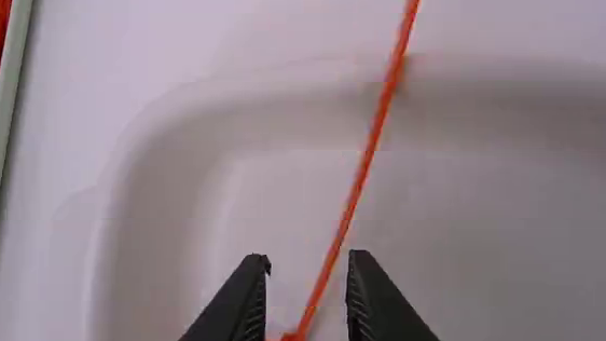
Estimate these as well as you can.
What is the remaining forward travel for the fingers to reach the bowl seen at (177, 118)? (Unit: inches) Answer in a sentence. The forward offset of the bowl seen at (177, 118) from the gripper's fingertips along the gripper's pointing direction is 2.7 in.
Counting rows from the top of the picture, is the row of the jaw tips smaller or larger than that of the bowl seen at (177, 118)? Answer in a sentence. The row number is larger for the jaw tips.
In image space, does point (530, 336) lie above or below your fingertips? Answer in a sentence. In the frame, point (530, 336) is below the fingertips.
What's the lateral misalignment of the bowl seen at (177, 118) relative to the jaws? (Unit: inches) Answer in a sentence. Seen from the wrist camera, the bowl seen at (177, 118) is offset from the fingertips by 1.9 in to the left.
